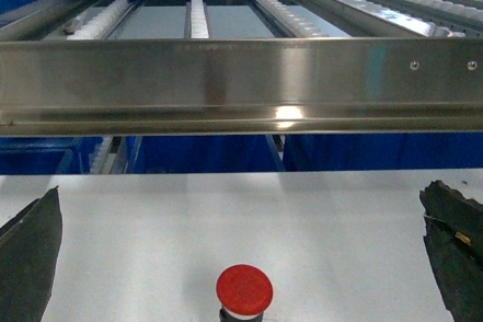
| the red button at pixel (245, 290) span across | 3.8cm |
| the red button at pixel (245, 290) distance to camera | 29.6cm |
